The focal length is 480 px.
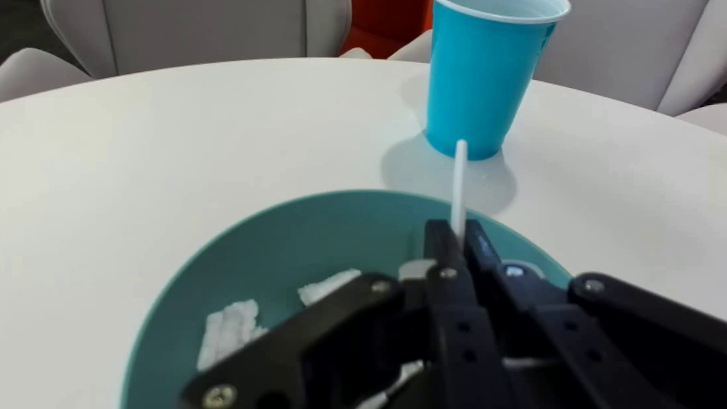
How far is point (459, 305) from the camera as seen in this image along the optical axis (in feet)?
0.352

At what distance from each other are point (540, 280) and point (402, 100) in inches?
13.46

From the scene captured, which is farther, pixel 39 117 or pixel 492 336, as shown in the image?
pixel 39 117

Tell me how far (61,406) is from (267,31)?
88.2 centimetres

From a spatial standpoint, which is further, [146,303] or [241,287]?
[146,303]

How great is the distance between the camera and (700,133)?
44.6 cm

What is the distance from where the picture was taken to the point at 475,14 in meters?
0.293

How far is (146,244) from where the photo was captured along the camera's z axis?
0.284 meters

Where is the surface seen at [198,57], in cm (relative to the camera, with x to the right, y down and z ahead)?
(-33.7, -30.1, 98.4)

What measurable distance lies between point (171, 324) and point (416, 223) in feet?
0.368

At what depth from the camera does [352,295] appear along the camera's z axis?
0.116 metres

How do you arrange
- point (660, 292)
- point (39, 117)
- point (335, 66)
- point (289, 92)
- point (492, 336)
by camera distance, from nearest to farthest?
point (492, 336) < point (660, 292) < point (39, 117) < point (289, 92) < point (335, 66)

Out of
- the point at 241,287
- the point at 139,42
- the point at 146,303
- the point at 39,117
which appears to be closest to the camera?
the point at 241,287

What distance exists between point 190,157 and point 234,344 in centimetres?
18.9

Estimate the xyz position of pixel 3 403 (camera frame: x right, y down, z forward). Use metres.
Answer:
(-0.153, 0.084, 0.207)

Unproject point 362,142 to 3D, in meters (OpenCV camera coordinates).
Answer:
(-0.001, -0.050, 0.389)

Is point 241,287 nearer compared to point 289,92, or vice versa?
point 241,287

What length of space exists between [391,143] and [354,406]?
11.60 inches

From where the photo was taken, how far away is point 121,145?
357mm

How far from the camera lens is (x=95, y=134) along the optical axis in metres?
0.365

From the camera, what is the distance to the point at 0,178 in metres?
0.317

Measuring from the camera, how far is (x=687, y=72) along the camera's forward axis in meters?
1.018

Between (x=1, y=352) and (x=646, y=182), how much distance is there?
16.79 inches
